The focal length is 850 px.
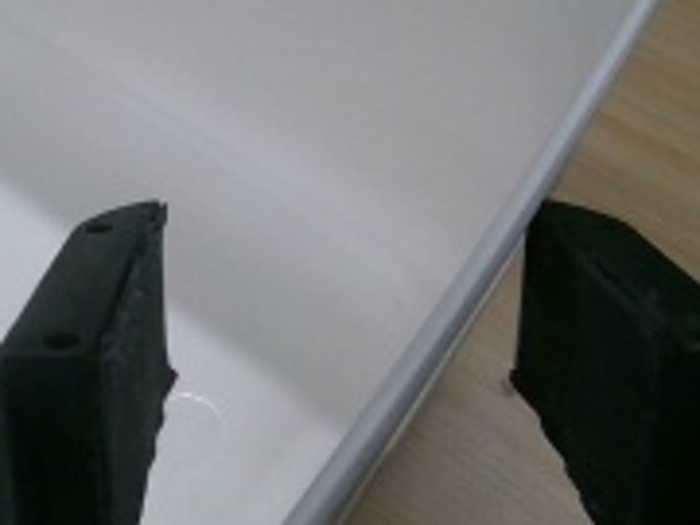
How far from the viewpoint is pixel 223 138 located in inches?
9.88

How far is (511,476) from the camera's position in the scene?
0.220 metres

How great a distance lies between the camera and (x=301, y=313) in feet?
0.768

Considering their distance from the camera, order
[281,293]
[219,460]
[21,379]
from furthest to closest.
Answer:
[281,293], [219,460], [21,379]

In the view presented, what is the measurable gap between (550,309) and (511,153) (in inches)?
4.85

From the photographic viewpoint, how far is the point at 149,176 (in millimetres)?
247

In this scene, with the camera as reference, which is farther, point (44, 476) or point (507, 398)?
point (507, 398)

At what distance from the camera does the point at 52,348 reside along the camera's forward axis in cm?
7.2

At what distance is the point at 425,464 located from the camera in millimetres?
219

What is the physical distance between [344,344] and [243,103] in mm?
76

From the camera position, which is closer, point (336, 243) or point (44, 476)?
point (44, 476)

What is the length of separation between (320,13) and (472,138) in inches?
1.99

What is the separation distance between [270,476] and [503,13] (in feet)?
0.409

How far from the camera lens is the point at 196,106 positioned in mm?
250

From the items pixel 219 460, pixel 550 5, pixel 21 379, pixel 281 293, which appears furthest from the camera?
pixel 281 293

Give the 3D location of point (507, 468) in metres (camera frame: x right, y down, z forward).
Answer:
(0.039, 0.052, 0.222)

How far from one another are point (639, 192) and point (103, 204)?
0.543 ft

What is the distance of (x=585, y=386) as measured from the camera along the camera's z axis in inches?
3.51

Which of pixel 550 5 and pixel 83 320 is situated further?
pixel 550 5

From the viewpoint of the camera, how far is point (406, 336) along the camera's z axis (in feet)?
0.762

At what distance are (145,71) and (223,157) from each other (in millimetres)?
36

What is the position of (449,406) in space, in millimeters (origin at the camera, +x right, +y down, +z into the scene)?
(25, 38, 228)

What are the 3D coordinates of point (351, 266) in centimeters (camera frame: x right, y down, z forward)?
(0.0, 0.1, 24.1)
